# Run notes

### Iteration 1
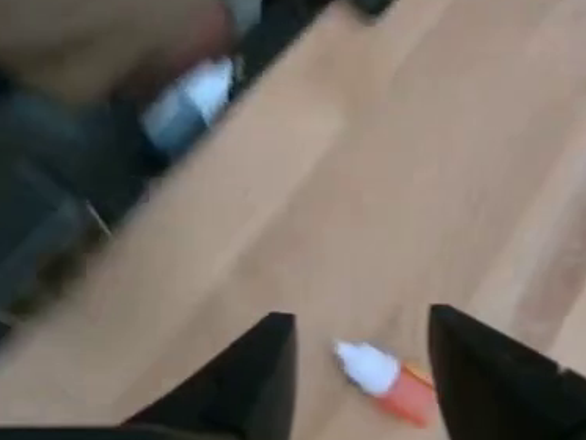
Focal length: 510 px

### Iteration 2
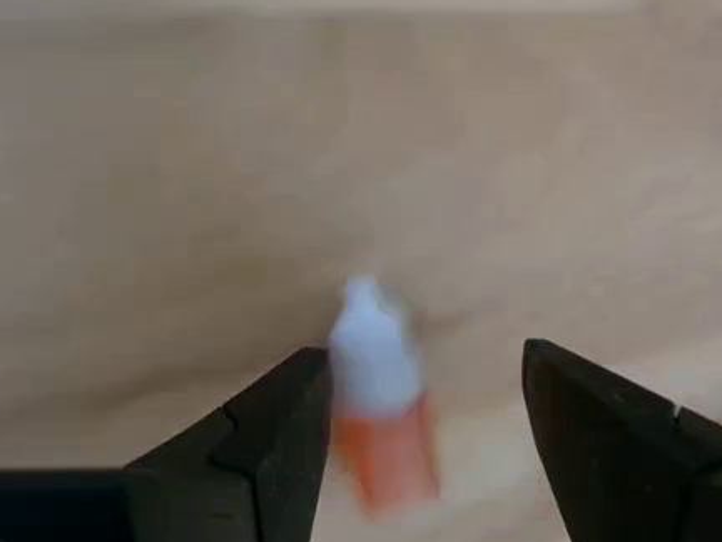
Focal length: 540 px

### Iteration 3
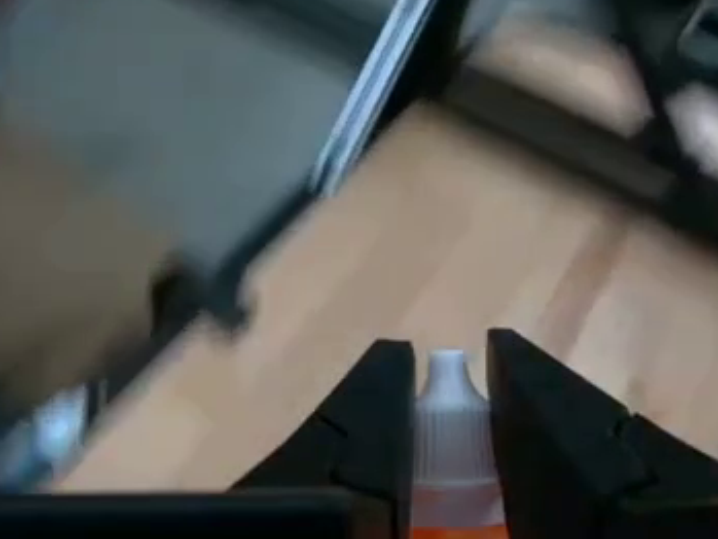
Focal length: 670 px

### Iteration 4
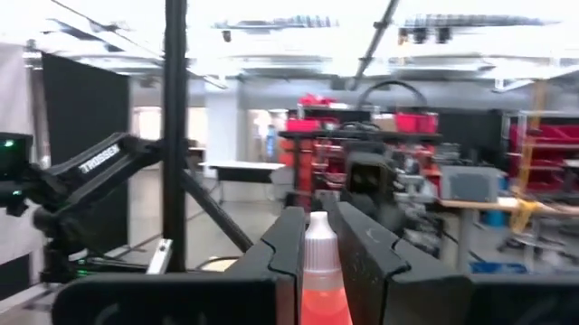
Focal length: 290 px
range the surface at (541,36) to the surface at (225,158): 4571 mm.
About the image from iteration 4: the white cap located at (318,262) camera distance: 89 mm.
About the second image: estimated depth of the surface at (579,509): 81 mm.
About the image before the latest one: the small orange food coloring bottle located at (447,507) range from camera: 88 mm.
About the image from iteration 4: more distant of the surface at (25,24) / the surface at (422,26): The surface at (422,26).
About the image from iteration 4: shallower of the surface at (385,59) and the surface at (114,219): The surface at (114,219).
